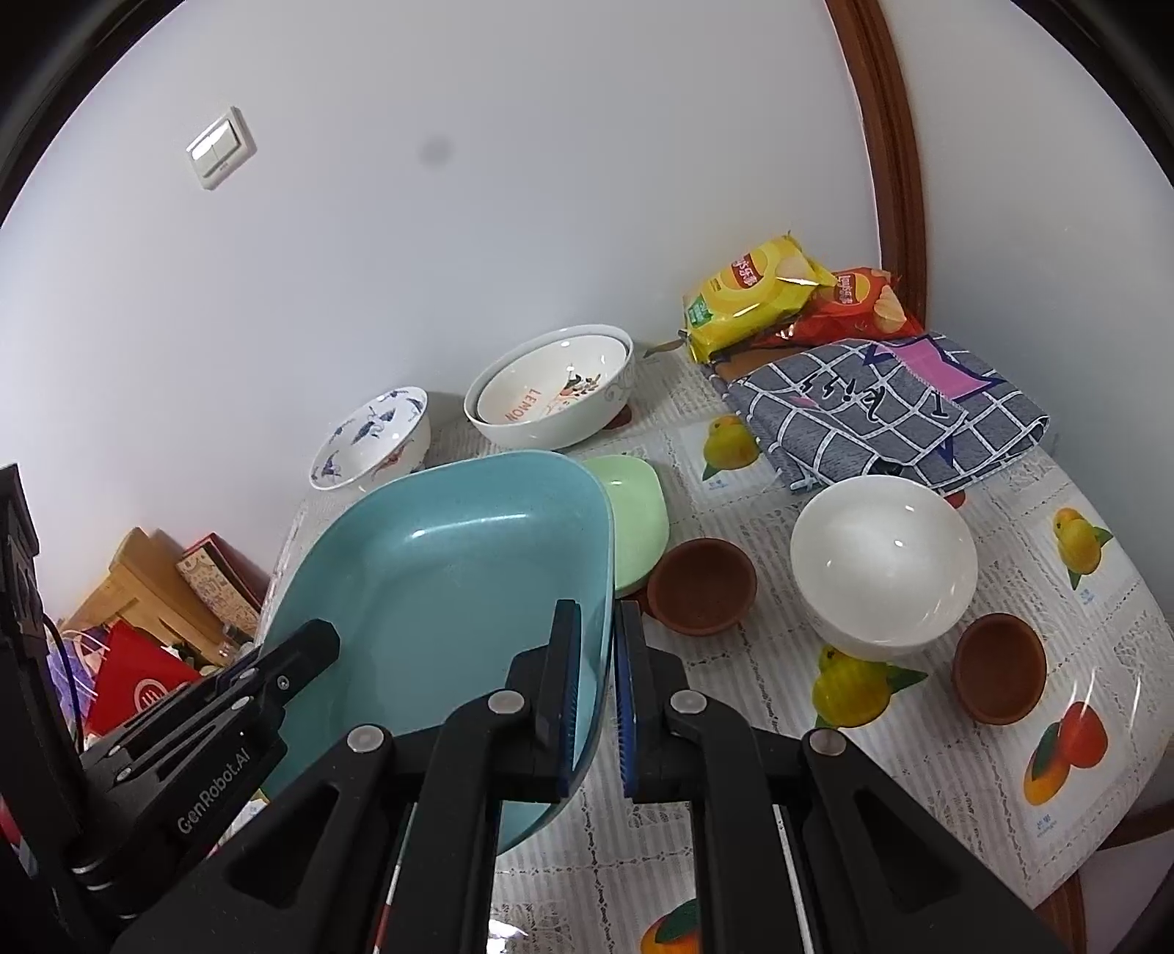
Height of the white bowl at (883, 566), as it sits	0.059m
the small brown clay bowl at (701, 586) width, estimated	0.072m
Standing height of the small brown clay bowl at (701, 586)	0.028m
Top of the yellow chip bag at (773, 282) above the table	0.118m
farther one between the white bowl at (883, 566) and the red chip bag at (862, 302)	The red chip bag
